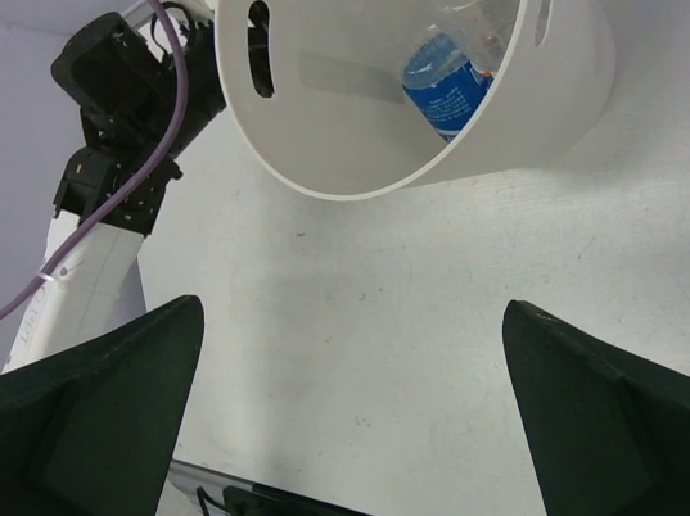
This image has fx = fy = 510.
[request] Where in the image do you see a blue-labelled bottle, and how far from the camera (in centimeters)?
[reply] (445, 81), 35.3 centimetres
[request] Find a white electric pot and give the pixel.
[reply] Not found
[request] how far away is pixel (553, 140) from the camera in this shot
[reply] 33.8 centimetres
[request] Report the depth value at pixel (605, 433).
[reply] 8.7 centimetres
